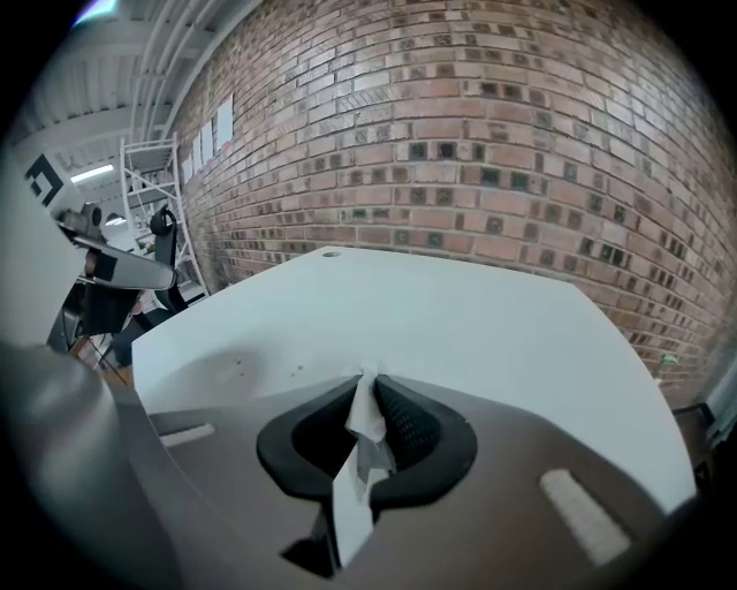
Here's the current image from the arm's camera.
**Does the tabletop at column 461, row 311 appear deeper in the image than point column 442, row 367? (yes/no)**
yes

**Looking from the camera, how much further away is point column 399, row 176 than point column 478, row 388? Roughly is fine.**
30 cm more distance.

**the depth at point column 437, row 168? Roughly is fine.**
Estimated at 38 cm.

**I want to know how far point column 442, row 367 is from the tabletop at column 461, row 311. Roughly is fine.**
approx 11 cm

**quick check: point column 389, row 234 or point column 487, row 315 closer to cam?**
Point column 487, row 315, it seems.

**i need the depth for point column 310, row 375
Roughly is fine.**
Approximately 15 cm.

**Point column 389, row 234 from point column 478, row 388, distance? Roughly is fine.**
Close to 47 cm.

